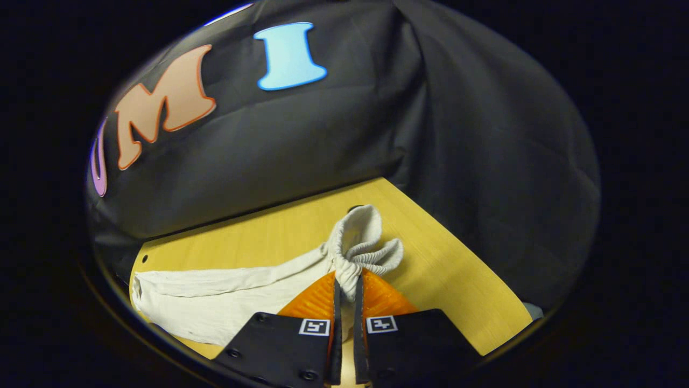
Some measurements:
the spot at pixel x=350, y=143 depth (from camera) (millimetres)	452
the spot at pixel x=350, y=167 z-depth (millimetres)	511
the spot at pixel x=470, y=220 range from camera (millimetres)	494
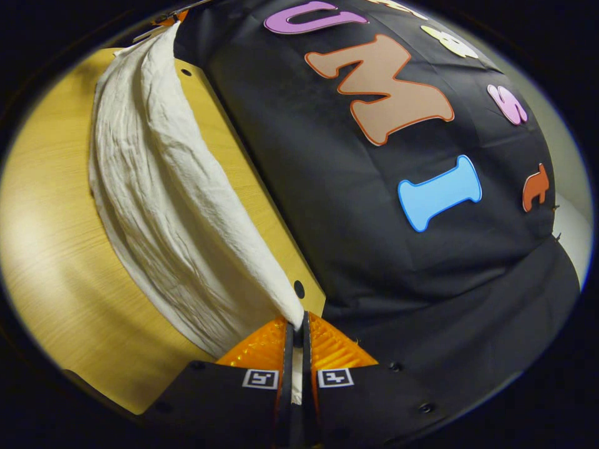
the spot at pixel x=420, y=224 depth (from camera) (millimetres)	488
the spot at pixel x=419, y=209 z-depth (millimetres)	473
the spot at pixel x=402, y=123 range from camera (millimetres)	392
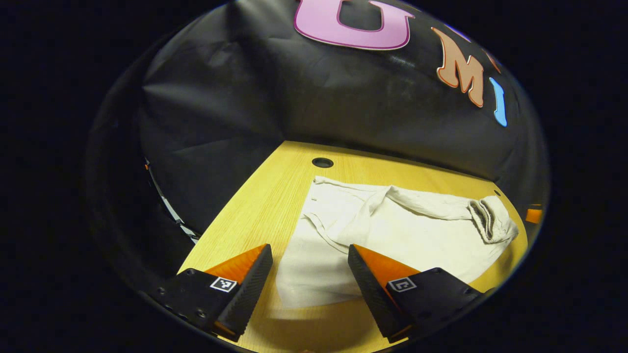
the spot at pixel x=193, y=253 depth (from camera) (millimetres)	122
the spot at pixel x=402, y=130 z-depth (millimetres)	355
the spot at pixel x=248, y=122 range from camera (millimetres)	361
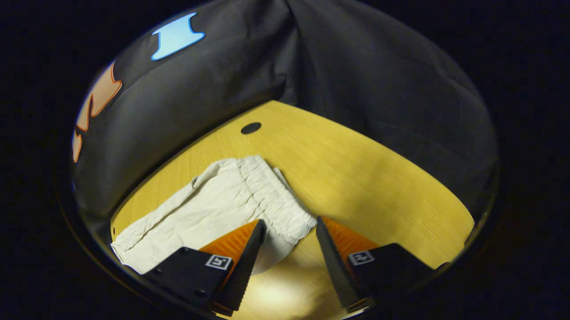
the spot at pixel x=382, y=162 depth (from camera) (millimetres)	184
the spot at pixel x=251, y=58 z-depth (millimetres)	307
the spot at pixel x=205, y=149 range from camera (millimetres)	320
